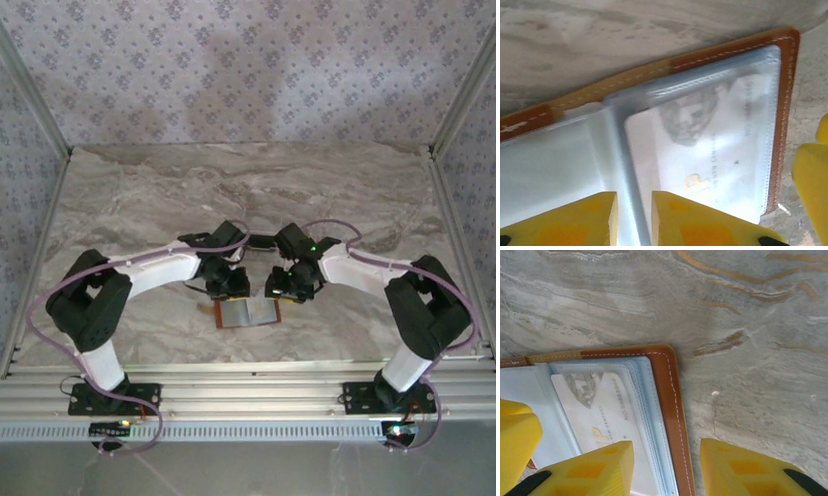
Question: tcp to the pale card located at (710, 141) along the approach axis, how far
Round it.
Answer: 3 cm

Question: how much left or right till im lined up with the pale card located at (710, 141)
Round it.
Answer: right by 3 cm

